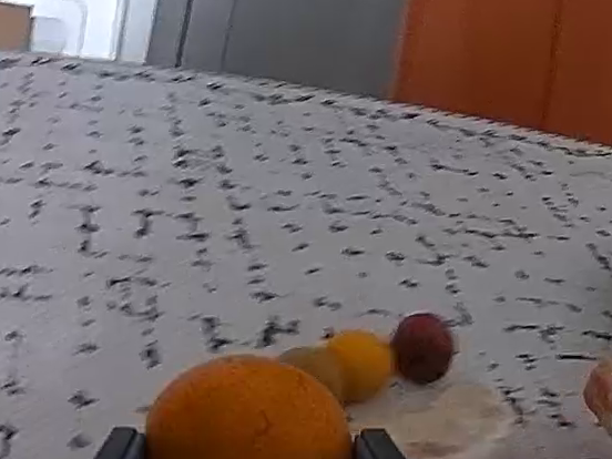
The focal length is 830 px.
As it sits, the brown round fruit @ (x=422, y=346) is 1.8 centimetres tall.
